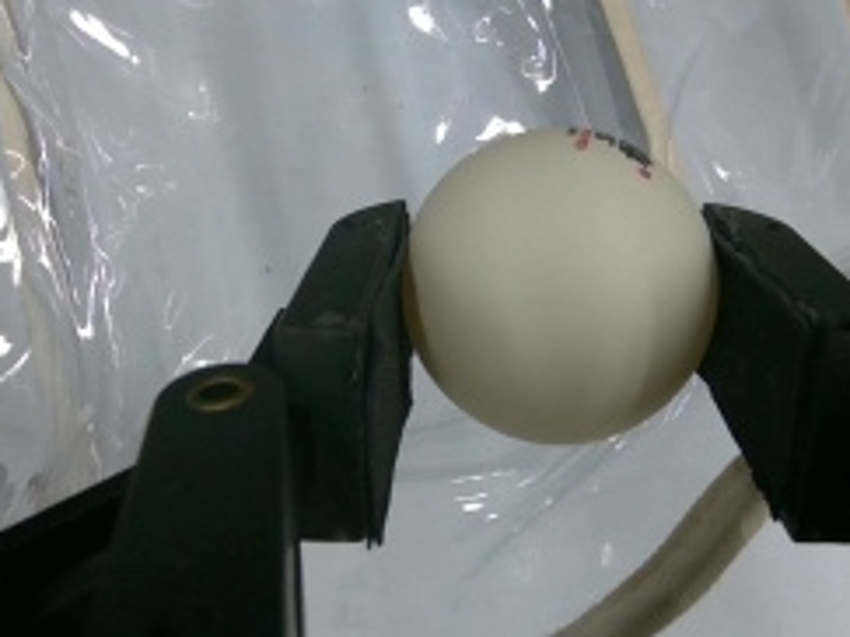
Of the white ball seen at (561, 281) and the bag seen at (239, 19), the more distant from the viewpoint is the bag.
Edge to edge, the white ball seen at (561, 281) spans 4 centimetres.
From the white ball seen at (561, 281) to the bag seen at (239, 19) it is 26 centimetres.
